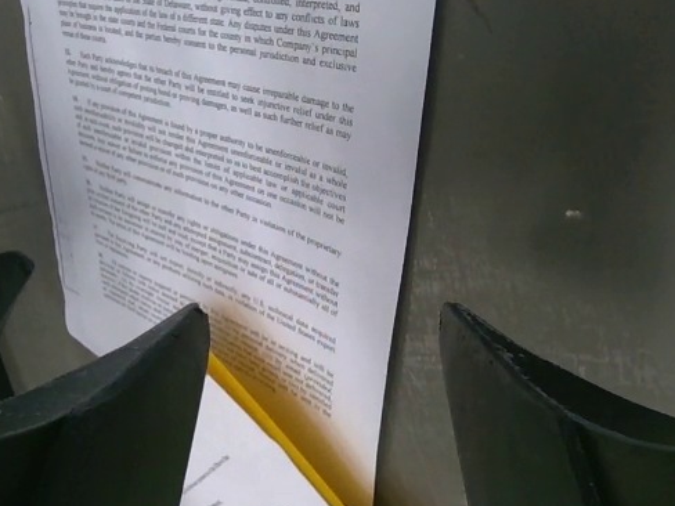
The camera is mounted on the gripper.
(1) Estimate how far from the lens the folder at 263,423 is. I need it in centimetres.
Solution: 24.1 centimetres, roughly.
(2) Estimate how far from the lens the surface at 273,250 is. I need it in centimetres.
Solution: 21.7 centimetres, roughly.
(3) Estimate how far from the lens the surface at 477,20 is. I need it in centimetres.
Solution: 14.1 centimetres, roughly.
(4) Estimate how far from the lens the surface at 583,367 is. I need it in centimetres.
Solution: 15.9 centimetres, roughly.
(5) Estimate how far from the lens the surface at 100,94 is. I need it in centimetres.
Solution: 24.4 centimetres, roughly.
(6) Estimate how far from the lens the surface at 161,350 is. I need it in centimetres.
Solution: 10.7 centimetres, roughly.
